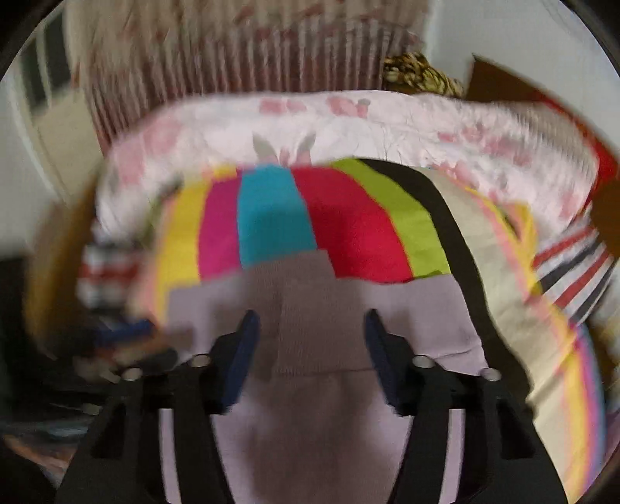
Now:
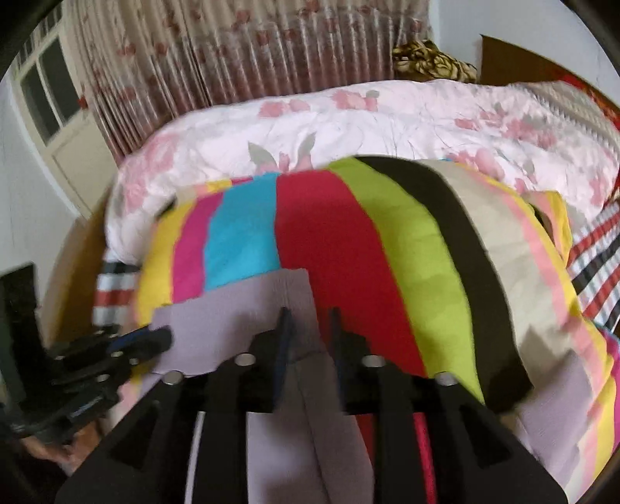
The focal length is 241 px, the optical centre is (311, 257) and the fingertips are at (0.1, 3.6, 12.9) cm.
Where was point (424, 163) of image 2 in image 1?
[414, 169]
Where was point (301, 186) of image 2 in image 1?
[315, 180]
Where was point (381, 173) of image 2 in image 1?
[383, 175]
